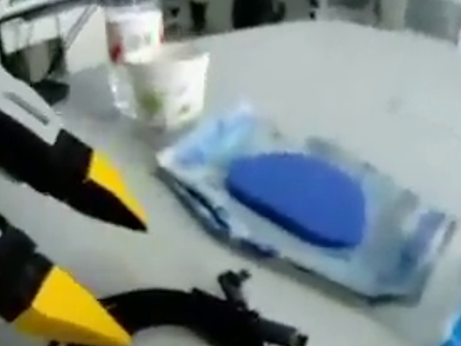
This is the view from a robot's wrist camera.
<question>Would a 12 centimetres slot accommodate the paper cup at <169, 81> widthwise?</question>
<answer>Yep.</answer>
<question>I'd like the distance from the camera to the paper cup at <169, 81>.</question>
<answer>Around 27.4 centimetres.</answer>
